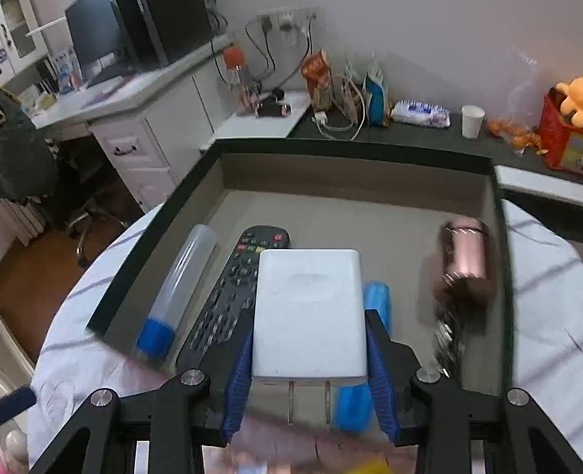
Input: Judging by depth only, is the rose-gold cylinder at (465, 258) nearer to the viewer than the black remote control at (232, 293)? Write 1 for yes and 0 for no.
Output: 1
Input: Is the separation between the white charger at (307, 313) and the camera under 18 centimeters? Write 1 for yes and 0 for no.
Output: 1
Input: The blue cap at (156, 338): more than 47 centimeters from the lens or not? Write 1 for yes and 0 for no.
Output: 0
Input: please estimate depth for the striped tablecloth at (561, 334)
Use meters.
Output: 0.163 meters
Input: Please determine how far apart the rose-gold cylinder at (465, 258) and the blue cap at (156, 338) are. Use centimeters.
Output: 22.9 centimeters
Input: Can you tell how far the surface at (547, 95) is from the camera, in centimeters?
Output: 66.7 centimeters
